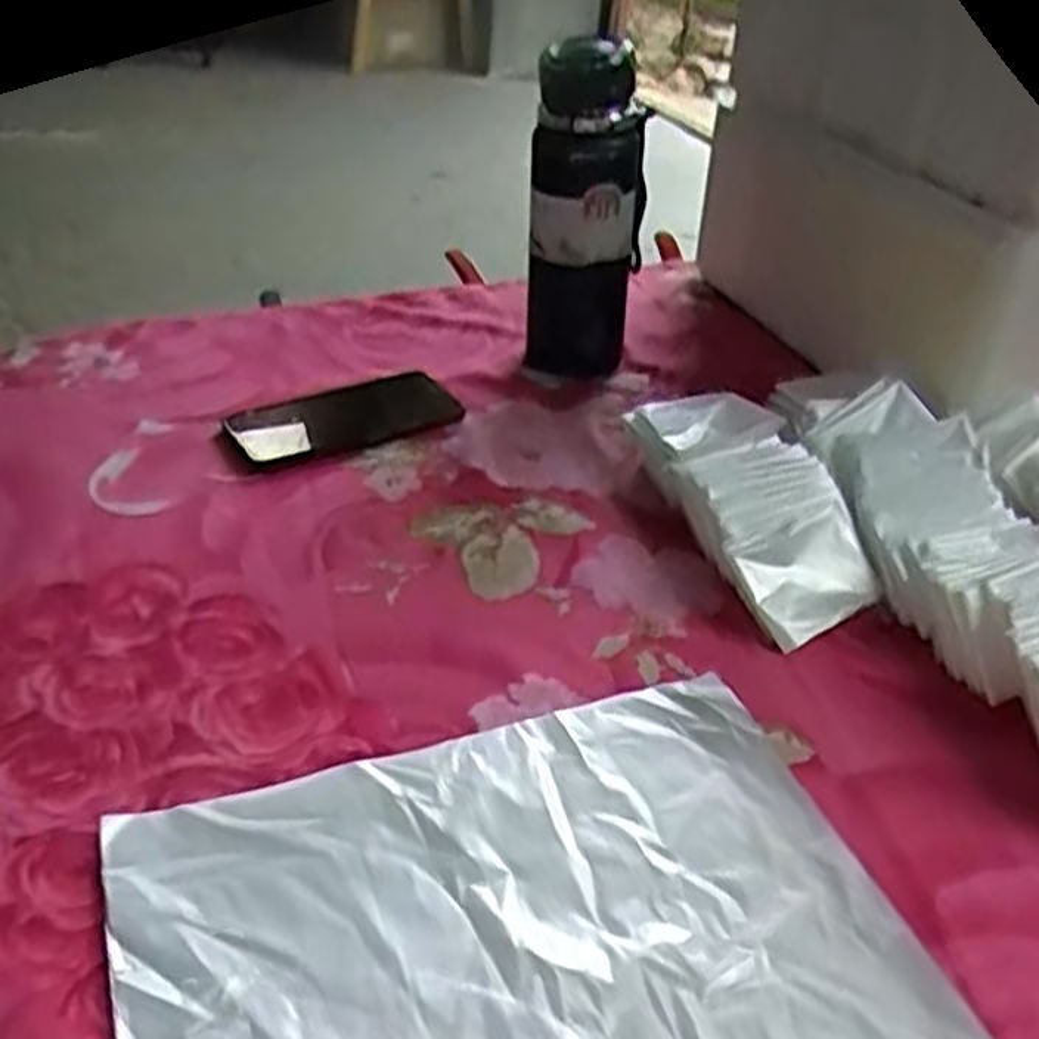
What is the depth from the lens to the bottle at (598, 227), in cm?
75.7
